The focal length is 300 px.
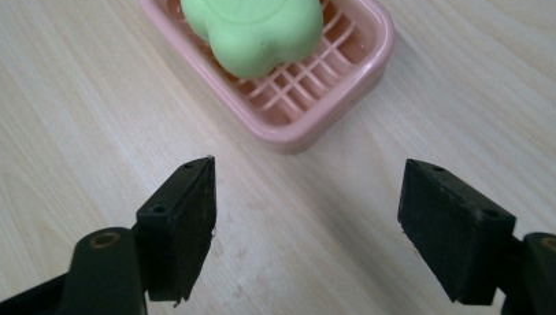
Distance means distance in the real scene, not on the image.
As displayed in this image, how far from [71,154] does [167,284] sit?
0.160 m

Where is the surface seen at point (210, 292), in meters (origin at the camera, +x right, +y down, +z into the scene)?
(-0.038, 0.076, 0.168)

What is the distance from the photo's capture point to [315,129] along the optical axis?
0.463 ft

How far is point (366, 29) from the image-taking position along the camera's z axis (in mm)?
143

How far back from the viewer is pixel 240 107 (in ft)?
0.458

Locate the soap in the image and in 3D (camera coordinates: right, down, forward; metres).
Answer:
[252,25], at (-0.011, -0.055, 0.123)

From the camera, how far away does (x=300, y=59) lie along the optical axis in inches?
5.55

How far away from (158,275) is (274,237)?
0.102 metres

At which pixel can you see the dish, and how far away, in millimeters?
(345, 73), 150 millimeters

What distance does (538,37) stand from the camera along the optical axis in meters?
0.154

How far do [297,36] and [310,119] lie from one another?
0.036 metres

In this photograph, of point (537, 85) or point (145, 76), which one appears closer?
point (537, 85)

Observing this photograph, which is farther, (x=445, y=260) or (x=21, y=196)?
(x=21, y=196)

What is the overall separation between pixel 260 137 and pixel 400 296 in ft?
0.362

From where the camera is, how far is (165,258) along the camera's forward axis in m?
0.068

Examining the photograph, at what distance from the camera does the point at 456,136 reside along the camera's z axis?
15.8cm

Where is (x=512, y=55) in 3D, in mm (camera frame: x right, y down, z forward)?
(125, -54, 156)

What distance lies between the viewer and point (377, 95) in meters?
0.165

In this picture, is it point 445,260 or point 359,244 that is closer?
point 445,260
